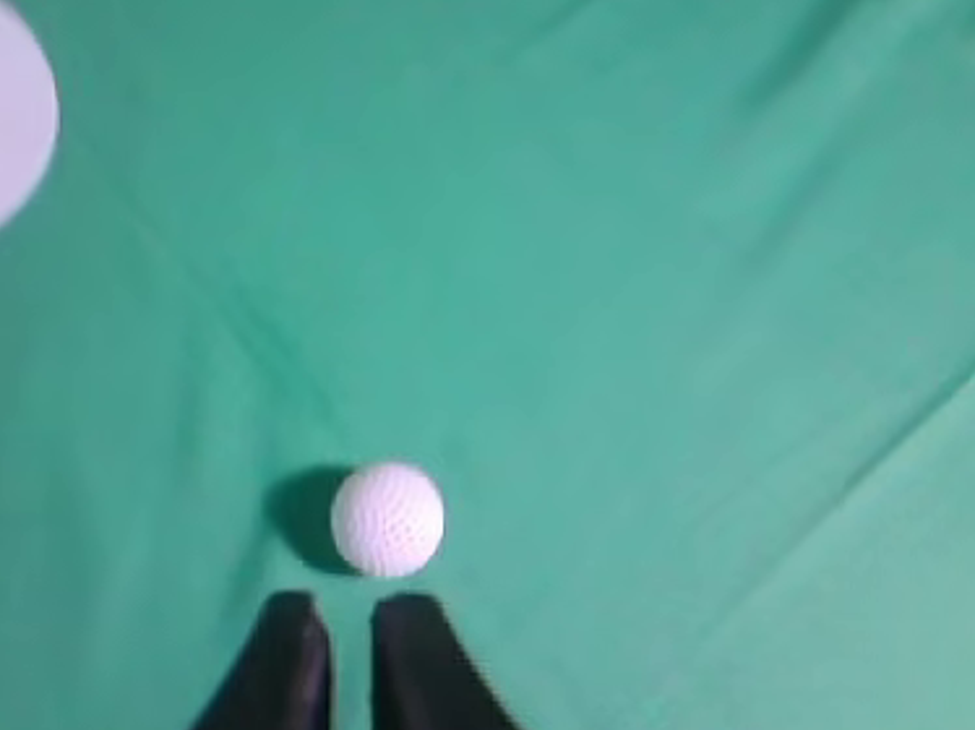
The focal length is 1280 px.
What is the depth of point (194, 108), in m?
0.542
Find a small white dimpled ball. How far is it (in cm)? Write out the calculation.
Location: (387, 509)
Edges: (332, 521), (444, 521)
Size in the image = 444 − 332 = 112 px
Actual size ≈ 3.9 cm
Distance = focal length × actual size / size in the image = 1280 × 3.9 / 112 = 44.6 cm
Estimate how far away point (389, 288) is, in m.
0.510
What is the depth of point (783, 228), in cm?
51.9
